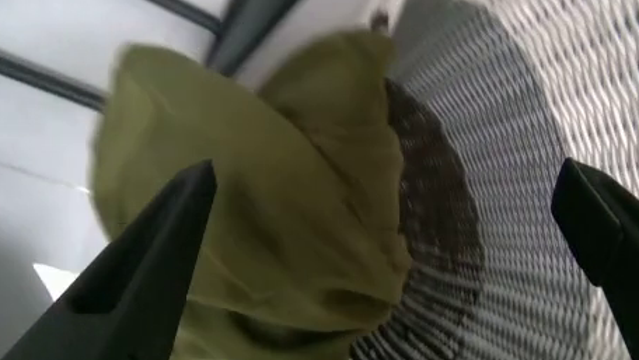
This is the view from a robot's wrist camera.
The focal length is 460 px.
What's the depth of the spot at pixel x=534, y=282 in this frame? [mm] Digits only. 478
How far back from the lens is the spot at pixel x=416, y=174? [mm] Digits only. 587
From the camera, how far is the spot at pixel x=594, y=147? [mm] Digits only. 367
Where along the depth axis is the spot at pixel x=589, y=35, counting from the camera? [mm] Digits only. 327
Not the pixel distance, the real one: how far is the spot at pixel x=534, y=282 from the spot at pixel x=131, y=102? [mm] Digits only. 441
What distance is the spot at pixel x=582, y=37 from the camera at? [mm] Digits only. 331
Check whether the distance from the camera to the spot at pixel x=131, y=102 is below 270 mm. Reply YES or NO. YES.
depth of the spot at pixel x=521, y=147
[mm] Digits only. 440
